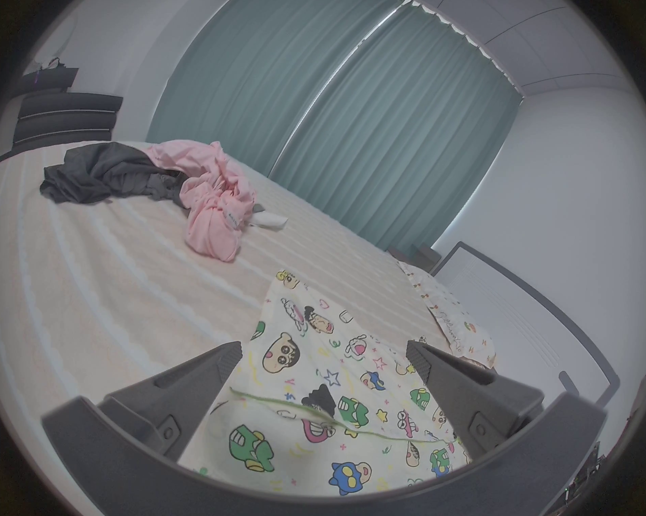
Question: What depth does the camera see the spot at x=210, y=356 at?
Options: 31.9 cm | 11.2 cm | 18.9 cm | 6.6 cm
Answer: 6.6 cm

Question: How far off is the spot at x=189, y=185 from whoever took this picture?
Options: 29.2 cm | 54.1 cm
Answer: 29.2 cm

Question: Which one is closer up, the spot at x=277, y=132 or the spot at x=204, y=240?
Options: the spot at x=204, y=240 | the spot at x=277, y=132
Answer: the spot at x=204, y=240

